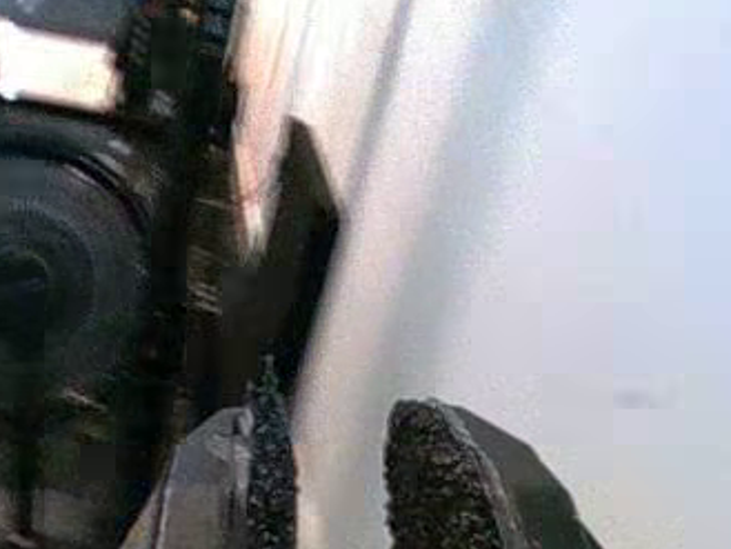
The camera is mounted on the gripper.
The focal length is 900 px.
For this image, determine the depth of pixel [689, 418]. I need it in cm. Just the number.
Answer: 52.9
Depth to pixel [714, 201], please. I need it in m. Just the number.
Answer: 0.545
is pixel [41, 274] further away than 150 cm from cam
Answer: No
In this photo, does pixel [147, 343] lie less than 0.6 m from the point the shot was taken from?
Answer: No
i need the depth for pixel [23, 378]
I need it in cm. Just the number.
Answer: 95.7
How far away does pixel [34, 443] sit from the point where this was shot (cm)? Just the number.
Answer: 96.1
